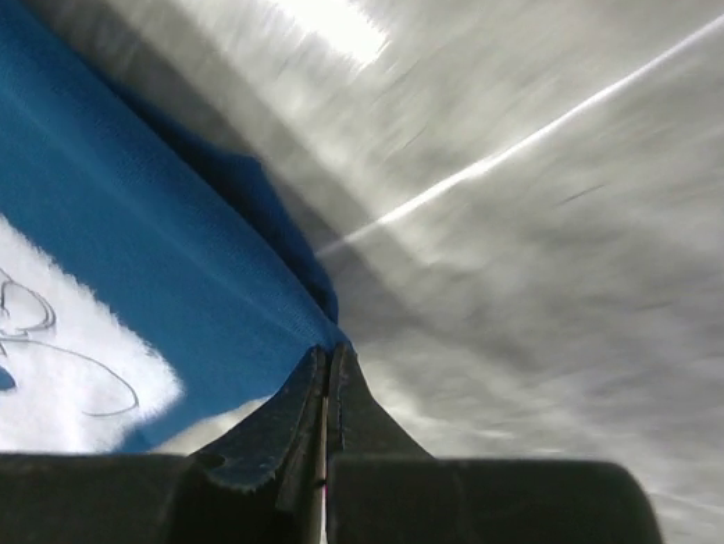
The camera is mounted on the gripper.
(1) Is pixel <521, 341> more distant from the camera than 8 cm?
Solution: Yes.
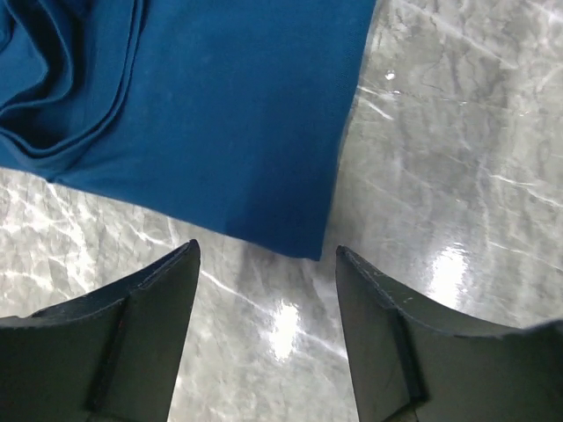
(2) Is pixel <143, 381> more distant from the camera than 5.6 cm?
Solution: Yes.
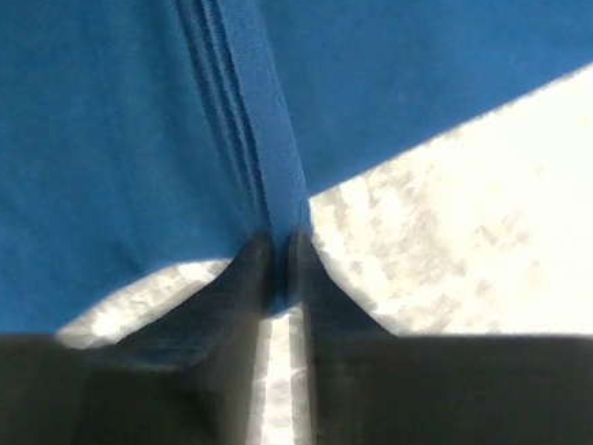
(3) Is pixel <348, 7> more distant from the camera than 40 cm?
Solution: No.
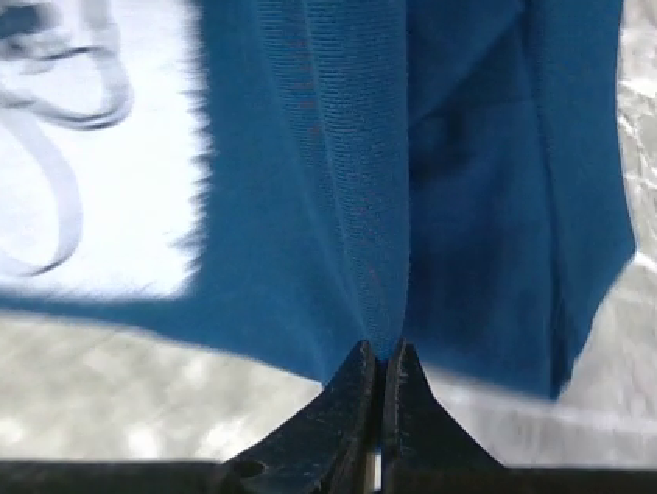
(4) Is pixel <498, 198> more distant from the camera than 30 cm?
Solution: No.
